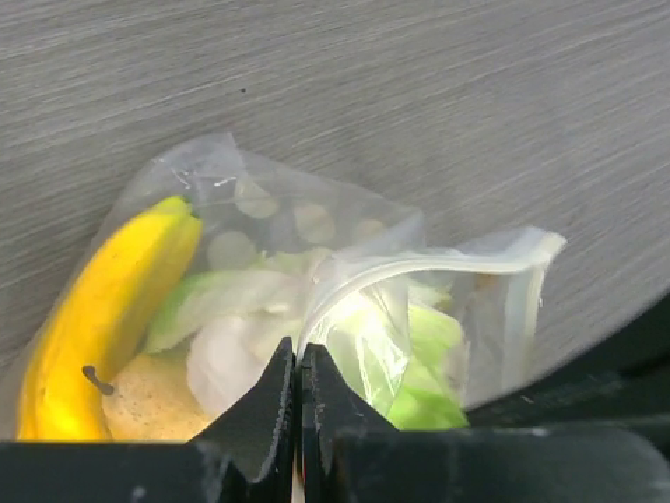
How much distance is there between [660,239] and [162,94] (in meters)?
0.47

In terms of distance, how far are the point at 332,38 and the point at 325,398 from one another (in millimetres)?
331

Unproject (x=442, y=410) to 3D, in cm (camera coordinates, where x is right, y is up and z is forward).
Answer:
(3.5, -5.2, 18.0)

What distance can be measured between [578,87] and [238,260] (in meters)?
0.34

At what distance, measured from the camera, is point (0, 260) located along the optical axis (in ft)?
0.94

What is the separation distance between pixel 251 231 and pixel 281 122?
0.247 feet

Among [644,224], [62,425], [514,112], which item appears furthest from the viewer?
[644,224]

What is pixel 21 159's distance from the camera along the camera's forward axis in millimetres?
294

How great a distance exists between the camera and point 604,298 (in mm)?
498

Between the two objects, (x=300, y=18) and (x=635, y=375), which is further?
(x=300, y=18)

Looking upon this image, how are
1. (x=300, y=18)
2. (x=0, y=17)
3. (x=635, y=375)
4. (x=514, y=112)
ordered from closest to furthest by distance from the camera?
(x=635, y=375), (x=0, y=17), (x=300, y=18), (x=514, y=112)

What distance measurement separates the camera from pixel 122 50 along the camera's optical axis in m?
0.32

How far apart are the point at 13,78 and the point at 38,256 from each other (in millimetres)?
97

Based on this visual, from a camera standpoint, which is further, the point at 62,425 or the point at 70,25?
the point at 70,25

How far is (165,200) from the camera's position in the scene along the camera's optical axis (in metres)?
0.32

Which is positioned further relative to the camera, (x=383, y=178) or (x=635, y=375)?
(x=383, y=178)

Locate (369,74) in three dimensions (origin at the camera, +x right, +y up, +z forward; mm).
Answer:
(24, 124, 395)

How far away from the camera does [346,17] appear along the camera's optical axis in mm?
389

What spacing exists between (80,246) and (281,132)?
144 mm

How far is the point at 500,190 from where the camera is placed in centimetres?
44.5

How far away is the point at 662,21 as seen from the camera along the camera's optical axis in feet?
1.79

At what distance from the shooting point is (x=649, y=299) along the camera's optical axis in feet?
1.72

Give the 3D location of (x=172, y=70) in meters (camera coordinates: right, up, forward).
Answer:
(-0.098, 0.109, 0.333)
